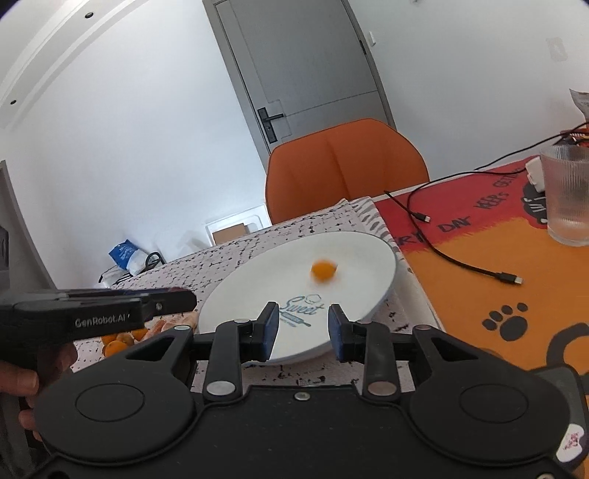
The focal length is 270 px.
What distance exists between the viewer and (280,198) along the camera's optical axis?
0.740m

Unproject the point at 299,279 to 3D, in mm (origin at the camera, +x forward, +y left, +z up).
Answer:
(327, 3, -42)

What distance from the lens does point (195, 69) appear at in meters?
1.434

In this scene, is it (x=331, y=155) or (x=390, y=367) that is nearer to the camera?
(x=390, y=367)

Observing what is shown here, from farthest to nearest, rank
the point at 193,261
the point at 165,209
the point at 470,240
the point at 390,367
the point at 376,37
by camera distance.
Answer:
1. the point at 165,209
2. the point at 376,37
3. the point at 193,261
4. the point at 470,240
5. the point at 390,367

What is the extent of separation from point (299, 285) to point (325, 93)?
155.1cm

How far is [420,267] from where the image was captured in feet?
0.935

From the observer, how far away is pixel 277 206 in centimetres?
73.5

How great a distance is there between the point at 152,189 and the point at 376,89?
167.6 centimetres

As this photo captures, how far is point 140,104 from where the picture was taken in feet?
4.932

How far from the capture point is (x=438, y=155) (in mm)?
1153

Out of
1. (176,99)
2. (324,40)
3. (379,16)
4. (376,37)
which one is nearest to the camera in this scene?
(379,16)

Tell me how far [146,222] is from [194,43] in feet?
4.408

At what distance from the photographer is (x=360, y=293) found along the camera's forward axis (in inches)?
10.14

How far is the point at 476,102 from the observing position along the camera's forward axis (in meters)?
0.683

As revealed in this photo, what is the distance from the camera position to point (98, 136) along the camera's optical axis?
1563mm

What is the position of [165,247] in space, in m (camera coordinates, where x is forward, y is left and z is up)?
(1.922, 1.053, -0.030)

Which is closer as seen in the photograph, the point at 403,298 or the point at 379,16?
the point at 403,298

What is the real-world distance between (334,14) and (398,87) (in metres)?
0.688

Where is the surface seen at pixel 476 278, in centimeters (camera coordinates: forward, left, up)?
(23.1, -17.1, -3.5)

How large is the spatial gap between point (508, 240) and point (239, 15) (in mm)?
1908

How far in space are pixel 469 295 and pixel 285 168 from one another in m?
0.640

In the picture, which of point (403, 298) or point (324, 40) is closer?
point (403, 298)
